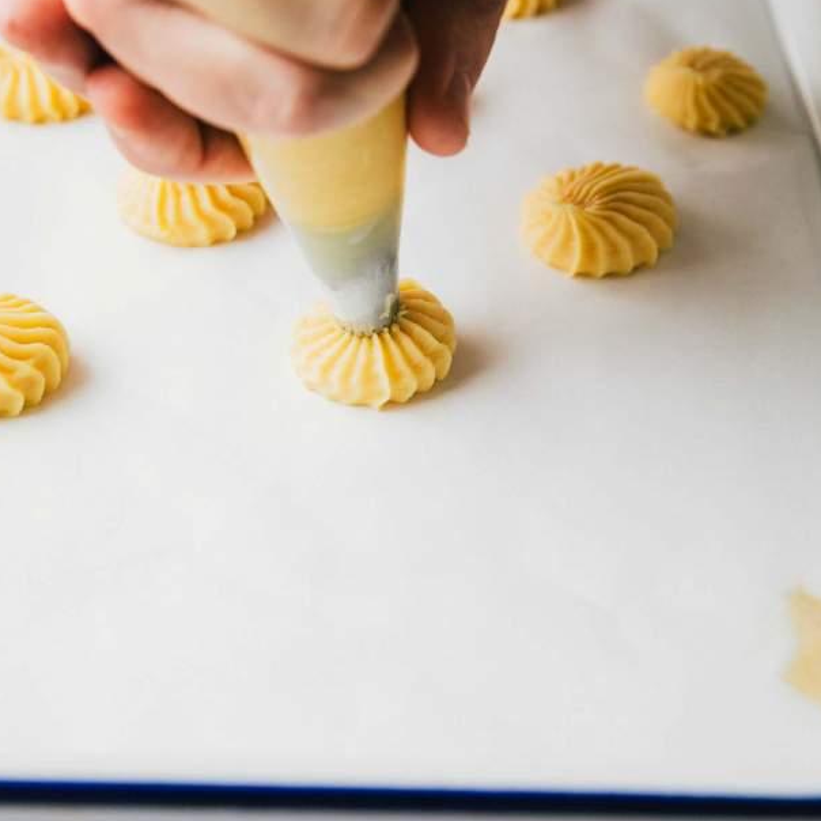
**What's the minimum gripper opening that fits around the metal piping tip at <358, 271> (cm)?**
Approximately 2.5 cm.

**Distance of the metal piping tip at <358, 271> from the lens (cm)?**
Roughly 53.6 cm.

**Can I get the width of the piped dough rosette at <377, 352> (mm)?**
Around 41 mm, I'd say.

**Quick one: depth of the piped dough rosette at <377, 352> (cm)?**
Its depth is about 55.8 cm.

